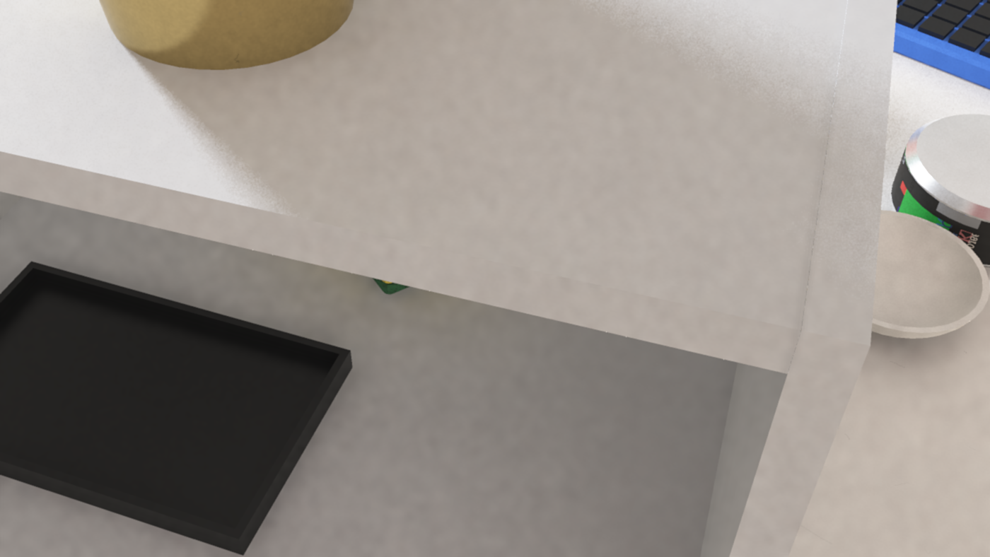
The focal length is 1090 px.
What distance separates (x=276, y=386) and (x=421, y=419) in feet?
0.201

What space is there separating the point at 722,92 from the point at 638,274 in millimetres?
63

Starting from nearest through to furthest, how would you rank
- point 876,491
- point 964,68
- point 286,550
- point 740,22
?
point 740,22, point 286,550, point 876,491, point 964,68

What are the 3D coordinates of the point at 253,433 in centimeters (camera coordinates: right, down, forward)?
(-9.5, 6.1, 42.8)

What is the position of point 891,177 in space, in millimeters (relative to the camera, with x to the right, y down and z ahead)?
(209, -53, 573)

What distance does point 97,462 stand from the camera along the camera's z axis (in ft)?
1.369

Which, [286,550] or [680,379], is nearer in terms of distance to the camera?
[286,550]

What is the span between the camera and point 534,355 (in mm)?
464

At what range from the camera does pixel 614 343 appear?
470mm

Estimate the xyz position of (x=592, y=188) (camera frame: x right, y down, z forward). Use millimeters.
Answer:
(20, -18, 218)

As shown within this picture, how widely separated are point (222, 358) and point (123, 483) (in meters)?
0.068

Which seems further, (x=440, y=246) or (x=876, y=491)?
(x=876, y=491)

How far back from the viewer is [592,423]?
1.440ft

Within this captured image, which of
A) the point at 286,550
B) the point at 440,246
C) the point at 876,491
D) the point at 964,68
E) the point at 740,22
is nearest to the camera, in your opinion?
the point at 440,246

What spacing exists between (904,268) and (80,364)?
375 millimetres

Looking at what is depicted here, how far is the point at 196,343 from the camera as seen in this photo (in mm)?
461

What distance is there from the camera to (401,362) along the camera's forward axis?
18.11 inches

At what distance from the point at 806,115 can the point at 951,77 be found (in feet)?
1.504

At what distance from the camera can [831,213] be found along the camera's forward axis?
21.3cm

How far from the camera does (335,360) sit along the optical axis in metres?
0.452

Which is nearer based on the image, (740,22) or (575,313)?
(575,313)

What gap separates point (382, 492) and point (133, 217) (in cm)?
21.3

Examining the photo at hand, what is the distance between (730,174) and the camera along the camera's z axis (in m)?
0.222
